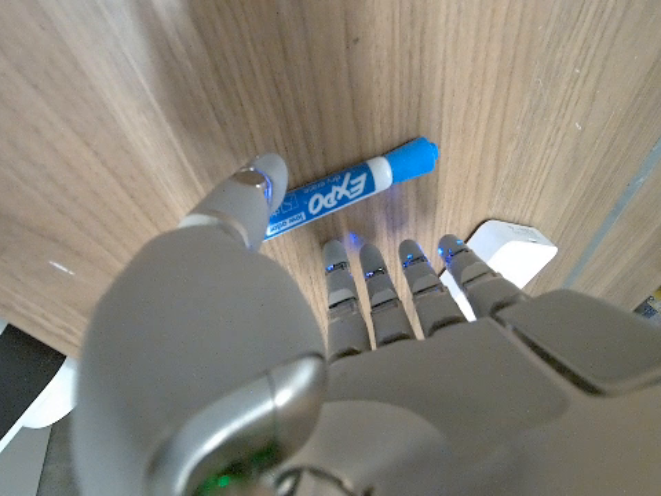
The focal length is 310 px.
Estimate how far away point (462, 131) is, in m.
0.175
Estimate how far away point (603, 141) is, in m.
0.219
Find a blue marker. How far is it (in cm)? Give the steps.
Location: (347, 186)
Opposite edges: (342, 171), (354, 201)
Size in the image = sqrt((354 - 342)^2 + (201 - 171)^2) = 32 px
True size: about 1.6 cm
Depth = focal length * true size / size in the image = 310 * 1.6 / 32 = 15.5 cm
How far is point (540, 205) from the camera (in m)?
0.246
